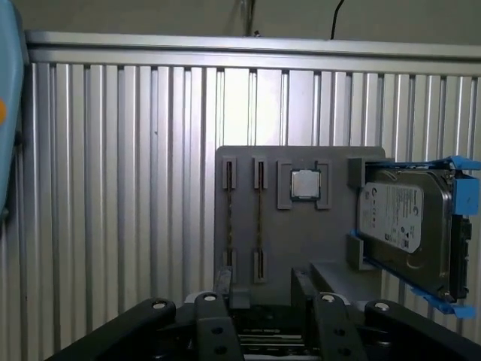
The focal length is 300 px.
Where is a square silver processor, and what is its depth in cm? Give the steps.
Location: (304, 180)
Opposite edges: (305, 169), (305, 199)
Apparent span = 199 - 169 = 30 px
Actual span: about 3.5 cm
Depth = focal length * actual span / apparent span = 300 * 3.5 / 30 = 35.0 cm
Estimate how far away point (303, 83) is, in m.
0.360
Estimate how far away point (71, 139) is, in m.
0.354
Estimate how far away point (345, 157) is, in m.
0.359
